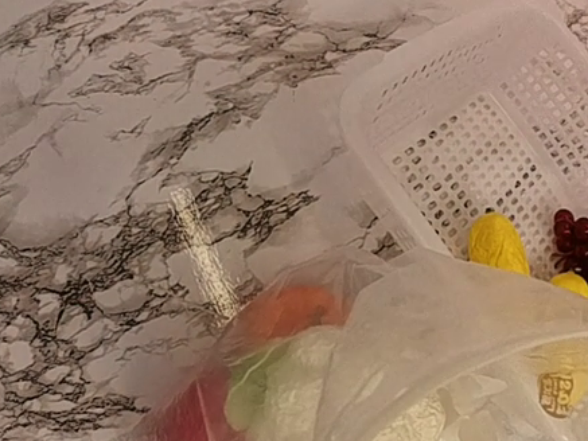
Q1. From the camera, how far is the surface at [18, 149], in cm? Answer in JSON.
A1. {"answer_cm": 31.4}

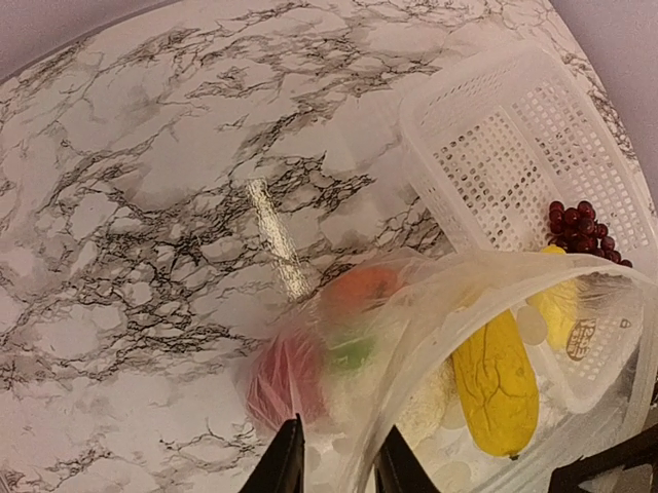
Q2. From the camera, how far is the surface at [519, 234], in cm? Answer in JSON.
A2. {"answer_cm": 37.6}

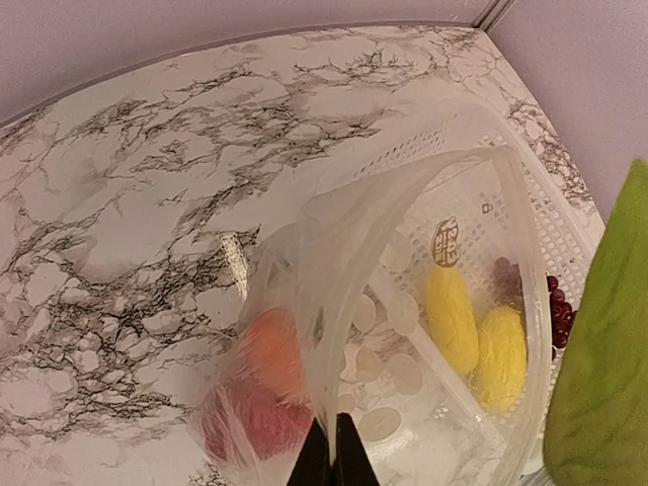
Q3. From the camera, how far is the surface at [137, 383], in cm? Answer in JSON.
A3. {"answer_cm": 27.6}

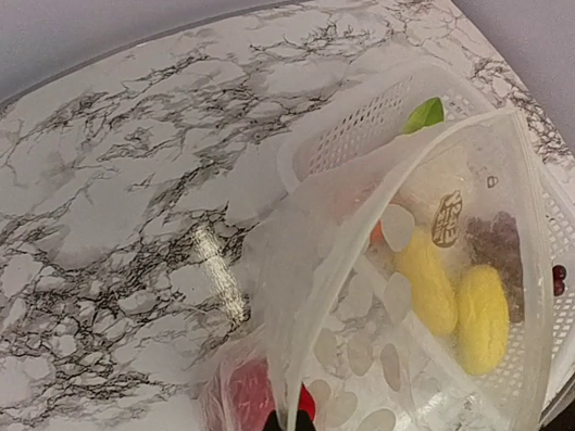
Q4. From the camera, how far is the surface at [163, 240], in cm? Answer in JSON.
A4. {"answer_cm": 36.2}

